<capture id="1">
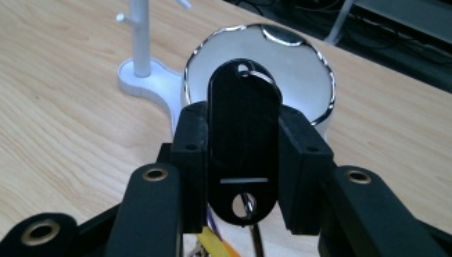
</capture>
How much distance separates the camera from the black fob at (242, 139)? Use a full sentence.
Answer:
Along the camera's viewing axis, the black fob at (242, 139) is 9.6 cm out.
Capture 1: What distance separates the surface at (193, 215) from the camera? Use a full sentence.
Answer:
Measured from the camera, the surface at (193, 215) is 8.0 cm away.
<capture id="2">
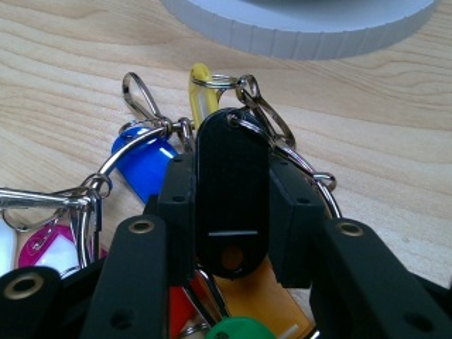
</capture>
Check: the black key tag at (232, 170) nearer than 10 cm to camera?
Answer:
Yes
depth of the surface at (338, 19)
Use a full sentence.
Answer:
The estimated depth of the surface at (338, 19) from the camera is 14.3 cm.
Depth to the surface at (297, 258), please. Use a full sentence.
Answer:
The camera sees the surface at (297, 258) at a depth of 7.4 cm.
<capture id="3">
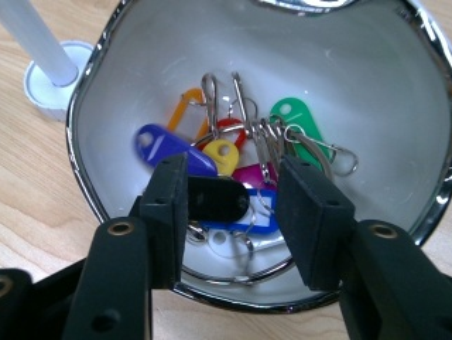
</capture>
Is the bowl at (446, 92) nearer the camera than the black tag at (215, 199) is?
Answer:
Yes
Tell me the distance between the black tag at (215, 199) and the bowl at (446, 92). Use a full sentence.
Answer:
The distance separating the black tag at (215, 199) and the bowl at (446, 92) is roughly 9.3 cm.
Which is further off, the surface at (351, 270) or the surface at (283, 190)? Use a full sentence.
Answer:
Between the surface at (351, 270) and the surface at (283, 190), the more distant from the lens is the surface at (283, 190).
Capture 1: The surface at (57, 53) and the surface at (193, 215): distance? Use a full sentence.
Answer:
The surface at (57, 53) and the surface at (193, 215) are 39.1 cm apart.
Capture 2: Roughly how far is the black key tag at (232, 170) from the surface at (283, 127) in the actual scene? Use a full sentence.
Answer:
As the crow flies, the black key tag at (232, 170) to the surface at (283, 127) is 5.5 cm.
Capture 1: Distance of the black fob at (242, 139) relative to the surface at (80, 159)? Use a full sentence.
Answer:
The Euclidean distance from the surface at (80, 159) to the black fob at (242, 139) measures 24.2 cm.
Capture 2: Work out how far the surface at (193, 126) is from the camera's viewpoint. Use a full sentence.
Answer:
From the lens, the surface at (193, 126) is about 11.4 cm away.
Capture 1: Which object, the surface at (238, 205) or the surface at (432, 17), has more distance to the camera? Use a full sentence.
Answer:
Of the pair the surface at (238, 205) and the surface at (432, 17), the one farther out is the surface at (432, 17).
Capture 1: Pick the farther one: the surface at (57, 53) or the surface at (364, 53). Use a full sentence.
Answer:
Checking the surface at (57, 53) against the surface at (364, 53), the farther from the camera turns out to be the surface at (364, 53).
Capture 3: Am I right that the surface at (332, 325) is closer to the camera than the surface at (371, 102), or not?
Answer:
No
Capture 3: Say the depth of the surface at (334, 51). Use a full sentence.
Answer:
The surface at (334, 51) sits 13.7 cm from the camera.
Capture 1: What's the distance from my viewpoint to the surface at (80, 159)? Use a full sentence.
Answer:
Relative to the camera, the surface at (80, 159) sits at a depth of 28.7 cm.
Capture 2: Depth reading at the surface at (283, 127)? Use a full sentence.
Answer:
Along the camera's viewing axis, the surface at (283, 127) is 13.0 cm out.
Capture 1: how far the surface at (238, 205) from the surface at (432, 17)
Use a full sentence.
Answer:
As the crow flies, the surface at (238, 205) to the surface at (432, 17) is 158.5 cm.
